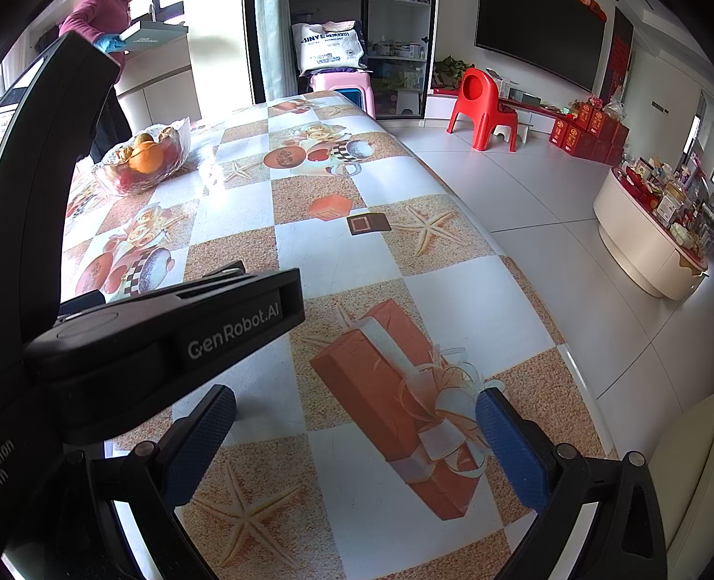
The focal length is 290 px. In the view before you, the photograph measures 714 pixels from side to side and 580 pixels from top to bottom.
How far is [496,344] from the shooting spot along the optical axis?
12.3 centimetres

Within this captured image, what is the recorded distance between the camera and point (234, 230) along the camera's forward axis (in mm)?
179

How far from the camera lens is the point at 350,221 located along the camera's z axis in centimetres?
18.2

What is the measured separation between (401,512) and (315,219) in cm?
17.0

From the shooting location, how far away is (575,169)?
5.464 feet

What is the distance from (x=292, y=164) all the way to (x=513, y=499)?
0.921 ft

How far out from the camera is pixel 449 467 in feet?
0.301

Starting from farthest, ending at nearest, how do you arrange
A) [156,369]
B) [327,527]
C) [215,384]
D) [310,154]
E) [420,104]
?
[420,104], [310,154], [215,384], [327,527], [156,369]

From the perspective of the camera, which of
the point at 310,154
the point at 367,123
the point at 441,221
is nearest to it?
the point at 441,221

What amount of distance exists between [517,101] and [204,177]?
2.679m

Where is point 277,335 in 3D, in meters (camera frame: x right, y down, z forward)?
(-0.024, 0.014, 0.085)

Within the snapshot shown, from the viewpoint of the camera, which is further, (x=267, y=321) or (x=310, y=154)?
(x=310, y=154)

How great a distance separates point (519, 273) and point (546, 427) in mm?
90

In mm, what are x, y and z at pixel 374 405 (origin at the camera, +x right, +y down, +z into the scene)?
(7, 46, 110)

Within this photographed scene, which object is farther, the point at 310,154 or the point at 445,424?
the point at 310,154

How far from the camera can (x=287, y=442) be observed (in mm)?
99

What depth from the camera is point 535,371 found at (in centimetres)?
11.2

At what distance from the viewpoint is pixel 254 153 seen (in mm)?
260

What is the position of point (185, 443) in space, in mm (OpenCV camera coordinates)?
(-50, 44, 64)

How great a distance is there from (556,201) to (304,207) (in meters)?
1.626

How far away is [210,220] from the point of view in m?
0.188

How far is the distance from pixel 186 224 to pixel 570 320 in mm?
1058

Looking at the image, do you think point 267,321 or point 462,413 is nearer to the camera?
point 267,321
